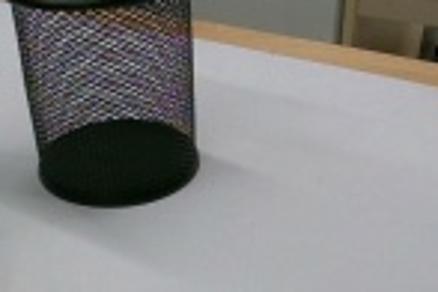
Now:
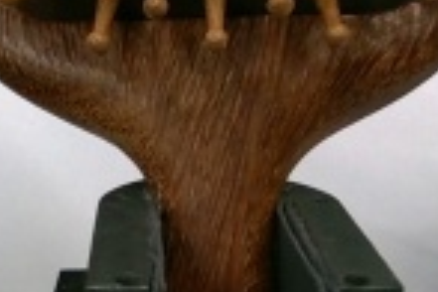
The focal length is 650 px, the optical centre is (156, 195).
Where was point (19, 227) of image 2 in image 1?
out of view
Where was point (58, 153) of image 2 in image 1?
out of view
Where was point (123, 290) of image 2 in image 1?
on the gripper
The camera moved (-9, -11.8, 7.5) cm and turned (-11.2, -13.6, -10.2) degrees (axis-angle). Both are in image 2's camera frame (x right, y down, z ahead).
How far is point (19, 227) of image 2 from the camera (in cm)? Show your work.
Same point in image 1: out of view, so can't triangulate
Estimated depth ≈ 29.5 cm
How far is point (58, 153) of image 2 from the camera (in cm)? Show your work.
Same point in image 1: out of view, so can't triangulate
Estimated depth ≈ 33.4 cm
